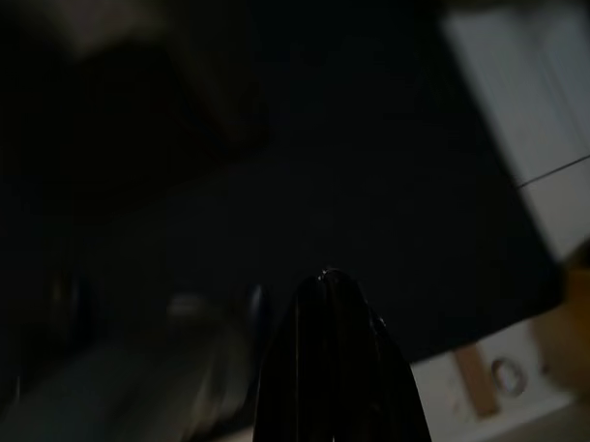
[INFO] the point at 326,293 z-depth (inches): 3.5
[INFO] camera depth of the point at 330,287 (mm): 91
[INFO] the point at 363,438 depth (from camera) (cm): 6.4
